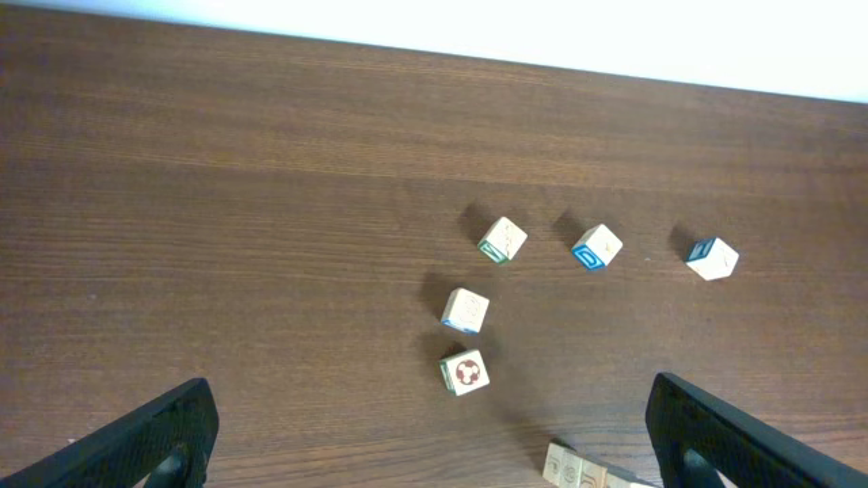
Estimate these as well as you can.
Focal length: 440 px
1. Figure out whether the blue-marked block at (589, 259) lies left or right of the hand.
Right
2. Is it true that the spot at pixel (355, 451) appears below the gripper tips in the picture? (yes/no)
Yes
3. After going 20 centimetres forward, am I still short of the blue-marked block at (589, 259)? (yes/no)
Yes
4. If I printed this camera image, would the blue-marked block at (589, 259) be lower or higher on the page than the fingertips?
Higher
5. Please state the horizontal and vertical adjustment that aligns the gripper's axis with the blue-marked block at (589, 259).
15.5 centimetres right / 13.5 centimetres down
